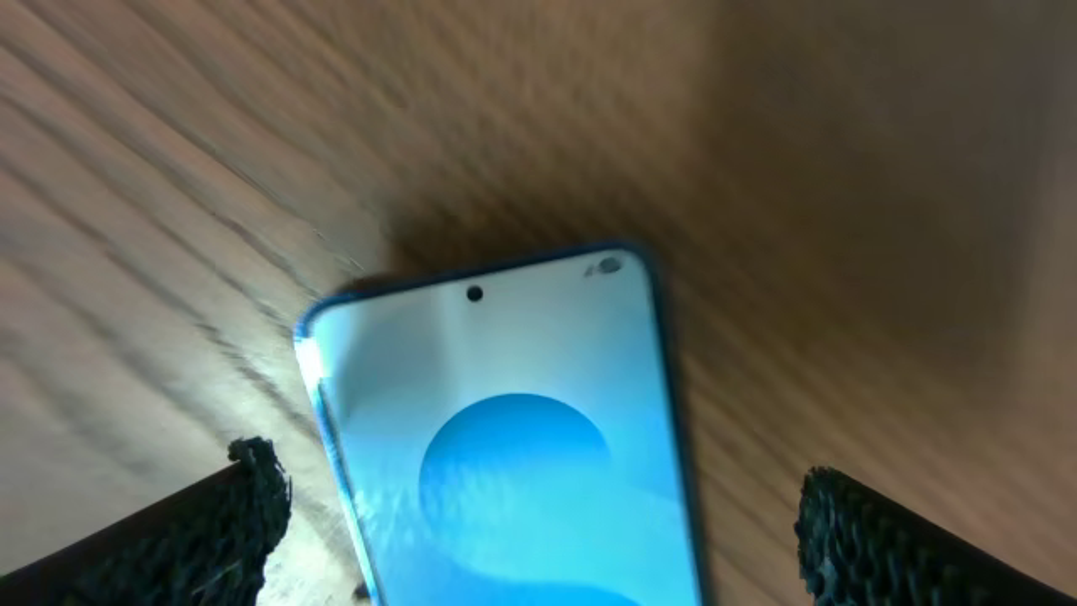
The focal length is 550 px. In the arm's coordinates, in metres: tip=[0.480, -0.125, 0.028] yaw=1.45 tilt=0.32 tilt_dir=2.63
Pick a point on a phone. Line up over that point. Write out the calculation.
Phone: pixel (488, 372)
Where the gripper would land: (523, 437)
Offset right in the picture ~ -0.008 m
Offset up in the picture ~ 0.014 m
Picture right, in the arm's axes = (cos(yaw), sin(yaw)) = (cos(1.45), sin(1.45)) = (0.121, 0.993)
Picture up, in the arm's axes = (-sin(yaw), cos(yaw)) = (-0.993, 0.121)
Move = offset right * picture right + offset up * picture up = -0.008 * (0.121, 0.993) + 0.014 * (-0.993, 0.121) = (-0.015, -0.006) m
Goal = tip + move = (0.480, -0.125) + (-0.015, -0.006) = (0.465, -0.131) m
Length of the move = sqrt((-0.015)**2 + (-0.006)**2) = 0.016 m
Lined up to begin with (within 0.02 m)? 0.016 < 0.02, so yes
